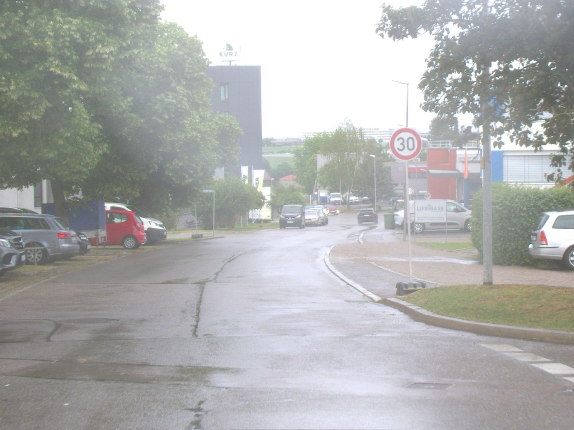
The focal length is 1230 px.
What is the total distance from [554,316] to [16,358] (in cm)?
679

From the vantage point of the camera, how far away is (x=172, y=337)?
14.6 metres

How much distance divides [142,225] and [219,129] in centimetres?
642

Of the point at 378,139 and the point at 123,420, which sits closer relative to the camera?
the point at 123,420

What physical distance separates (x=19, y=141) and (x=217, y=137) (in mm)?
25497

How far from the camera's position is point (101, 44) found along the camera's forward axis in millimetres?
27148

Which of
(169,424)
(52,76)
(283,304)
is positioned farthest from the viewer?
(52,76)

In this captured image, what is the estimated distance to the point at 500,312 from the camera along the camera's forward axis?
53.8 feet

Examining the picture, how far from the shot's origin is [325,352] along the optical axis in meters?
12.6

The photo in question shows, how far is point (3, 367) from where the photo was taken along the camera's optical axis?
11.7m

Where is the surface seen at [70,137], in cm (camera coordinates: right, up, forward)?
(-477, 169, 2708)

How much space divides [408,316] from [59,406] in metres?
9.24

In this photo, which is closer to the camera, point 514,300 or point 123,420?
point 123,420

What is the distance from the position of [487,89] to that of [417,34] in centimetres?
172

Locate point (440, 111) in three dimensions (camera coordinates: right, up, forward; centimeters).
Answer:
(227, 153, 1818)

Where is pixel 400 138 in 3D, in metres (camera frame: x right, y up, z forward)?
(2.04, 1.36, 22.00)

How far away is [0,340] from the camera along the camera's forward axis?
1471 centimetres

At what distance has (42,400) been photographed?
9.50m

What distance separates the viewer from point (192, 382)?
10.5 meters

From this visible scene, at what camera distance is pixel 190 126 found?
140ft

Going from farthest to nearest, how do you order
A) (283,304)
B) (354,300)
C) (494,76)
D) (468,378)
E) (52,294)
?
1. (52,294)
2. (354,300)
3. (283,304)
4. (494,76)
5. (468,378)

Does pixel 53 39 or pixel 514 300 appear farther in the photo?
pixel 53 39

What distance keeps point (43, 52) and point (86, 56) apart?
39.7 inches
